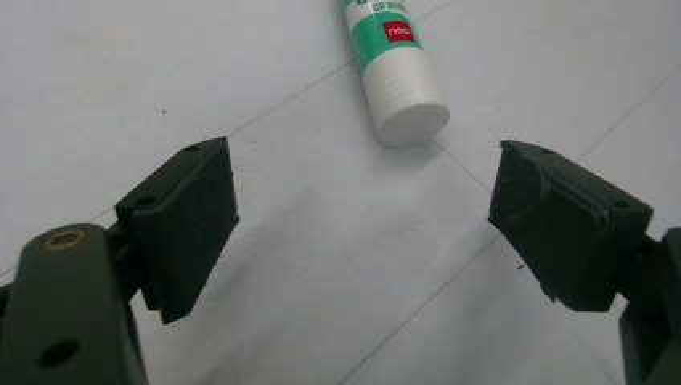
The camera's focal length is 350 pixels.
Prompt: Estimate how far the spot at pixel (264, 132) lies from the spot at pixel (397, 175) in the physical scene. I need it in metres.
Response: Around 0.054 metres.

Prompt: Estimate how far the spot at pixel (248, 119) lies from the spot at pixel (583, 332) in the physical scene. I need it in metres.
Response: Around 0.134 metres.

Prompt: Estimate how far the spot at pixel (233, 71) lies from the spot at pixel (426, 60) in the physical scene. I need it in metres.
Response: Around 0.080 metres.

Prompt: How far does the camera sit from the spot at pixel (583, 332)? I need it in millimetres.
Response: Maybe 103 millimetres.

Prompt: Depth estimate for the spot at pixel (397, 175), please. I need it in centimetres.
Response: It's roughly 12.6 centimetres from the lens.

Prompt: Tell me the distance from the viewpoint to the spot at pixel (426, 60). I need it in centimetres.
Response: 12.2 centimetres, roughly.

